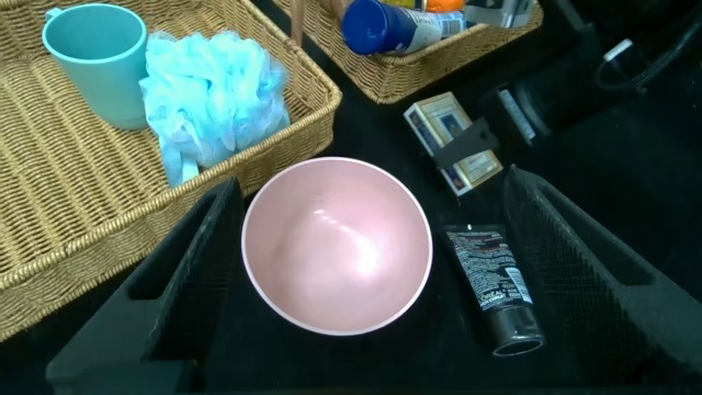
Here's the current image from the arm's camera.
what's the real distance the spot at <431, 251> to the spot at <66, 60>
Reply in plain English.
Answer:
Straight-line distance, the spot at <431, 251> to the spot at <66, 60>: 33.2 cm.
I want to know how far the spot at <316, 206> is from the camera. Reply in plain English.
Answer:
From the lens, the spot at <316, 206> is about 33.7 cm away.
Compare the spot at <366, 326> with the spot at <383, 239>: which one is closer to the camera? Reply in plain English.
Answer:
Between the spot at <366, 326> and the spot at <383, 239>, the one that comes first in depth is the spot at <366, 326>.
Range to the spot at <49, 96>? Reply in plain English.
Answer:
The range from the camera to the spot at <49, 96> is 37.7 cm.
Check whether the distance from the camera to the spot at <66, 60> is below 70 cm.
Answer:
Yes.
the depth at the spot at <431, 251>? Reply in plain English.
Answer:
The distance between the lens and the spot at <431, 251> is 27.8 cm.
